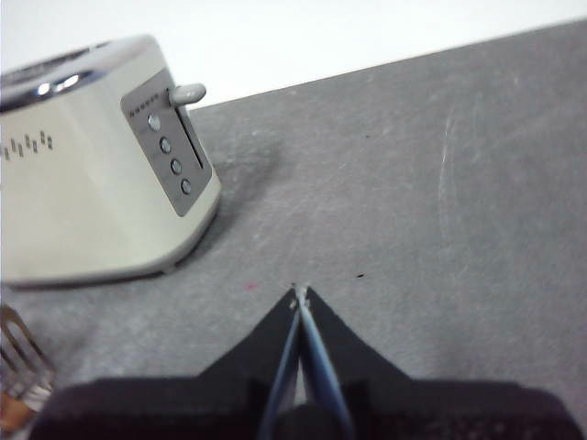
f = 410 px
<question>In this photo, does the spot at (421, 203) lie less than 20 centimetres from the point the shot was taken from?</question>
<answer>No.</answer>
<question>What depth would a depth sensor at the camera report for the spot at (110, 223)?</question>
<answer>Approx. 34 centimetres.</answer>
<question>Could you tell me how far apart the spot at (61, 16) and the spot at (531, 280) really are?</question>
<answer>Approx. 87 centimetres.</answer>
<question>How much distance separates the camera from the spot at (326, 244)?</question>
<answer>Approx. 35 centimetres.</answer>
<question>The spot at (326, 244) to the spot at (110, 223), how far?</question>
<answer>Approx. 18 centimetres.</answer>
<question>Length of the straight line joining the spot at (421, 203) and the spot at (515, 273)?</question>
<answer>Approx. 11 centimetres.</answer>
<question>So how far away from us is the spot at (515, 273) in this picture?</question>
<answer>Approx. 27 centimetres.</answer>
